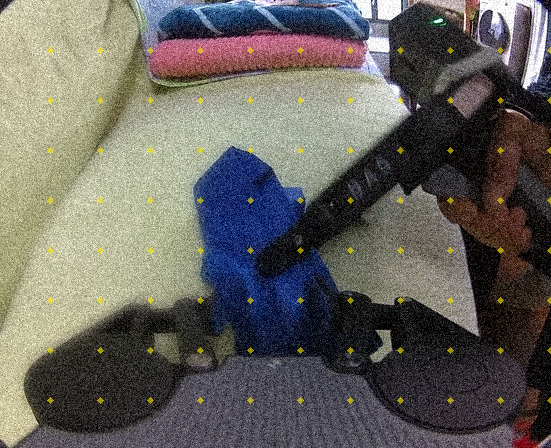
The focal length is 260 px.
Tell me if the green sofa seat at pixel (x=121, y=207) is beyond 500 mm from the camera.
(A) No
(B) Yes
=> A
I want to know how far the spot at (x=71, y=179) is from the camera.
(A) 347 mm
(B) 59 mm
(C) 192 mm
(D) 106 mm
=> A
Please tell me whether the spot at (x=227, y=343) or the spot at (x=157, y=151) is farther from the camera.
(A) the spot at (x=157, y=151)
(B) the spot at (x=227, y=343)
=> A
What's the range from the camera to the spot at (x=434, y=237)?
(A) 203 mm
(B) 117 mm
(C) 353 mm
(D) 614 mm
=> A
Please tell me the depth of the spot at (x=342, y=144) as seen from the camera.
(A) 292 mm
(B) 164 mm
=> A
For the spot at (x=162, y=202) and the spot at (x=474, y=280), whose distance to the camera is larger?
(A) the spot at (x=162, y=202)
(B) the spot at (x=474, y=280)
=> A
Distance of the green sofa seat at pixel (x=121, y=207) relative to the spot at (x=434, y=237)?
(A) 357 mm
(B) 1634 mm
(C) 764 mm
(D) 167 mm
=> A
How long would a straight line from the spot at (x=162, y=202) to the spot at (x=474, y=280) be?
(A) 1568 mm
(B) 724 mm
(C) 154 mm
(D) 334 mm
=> D
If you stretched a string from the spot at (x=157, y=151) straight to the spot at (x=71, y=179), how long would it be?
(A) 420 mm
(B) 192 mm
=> B
